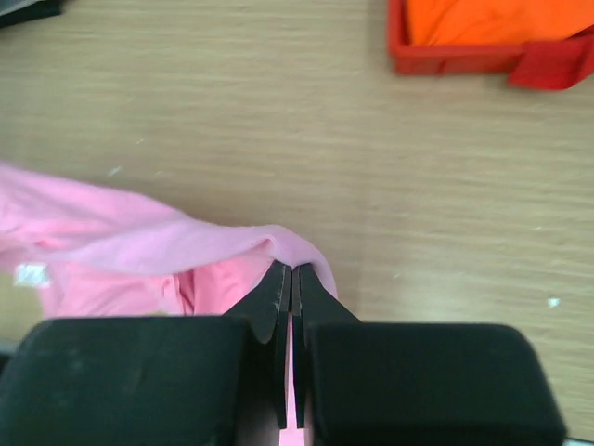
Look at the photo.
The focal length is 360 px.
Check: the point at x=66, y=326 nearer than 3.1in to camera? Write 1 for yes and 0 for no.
1
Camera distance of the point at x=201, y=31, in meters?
It's roughly 0.552m from the lens.
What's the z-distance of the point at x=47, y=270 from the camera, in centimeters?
Close to 49.4cm.
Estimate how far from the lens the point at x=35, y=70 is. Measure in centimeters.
Its depth is about 57.4cm.
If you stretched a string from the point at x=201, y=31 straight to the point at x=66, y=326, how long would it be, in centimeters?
Best guess: 61.2cm.
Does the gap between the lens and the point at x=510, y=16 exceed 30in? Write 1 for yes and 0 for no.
0
